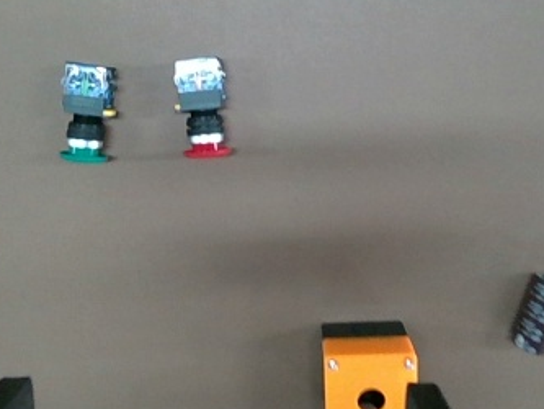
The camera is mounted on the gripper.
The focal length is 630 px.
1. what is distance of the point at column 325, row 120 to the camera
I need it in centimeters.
Maybe 51.6 cm.
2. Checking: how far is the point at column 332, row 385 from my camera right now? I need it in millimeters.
505 mm from the camera.
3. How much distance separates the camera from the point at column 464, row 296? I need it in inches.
I'd say 21.6 in.
